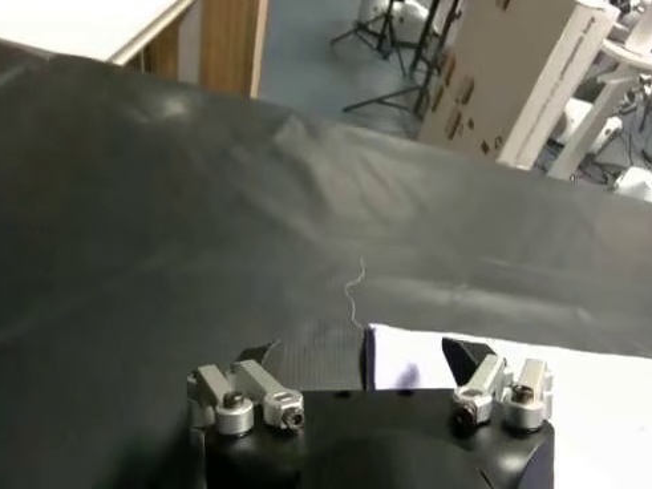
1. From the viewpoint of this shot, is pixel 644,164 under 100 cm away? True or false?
False
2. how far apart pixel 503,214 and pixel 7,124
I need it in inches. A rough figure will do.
About 15 in, straight-line.
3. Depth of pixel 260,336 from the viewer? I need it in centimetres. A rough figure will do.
Approximately 23 cm.
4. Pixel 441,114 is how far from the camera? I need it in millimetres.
Roughly 1694 mm.
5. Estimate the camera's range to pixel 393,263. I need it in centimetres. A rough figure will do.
That's 30 cm.
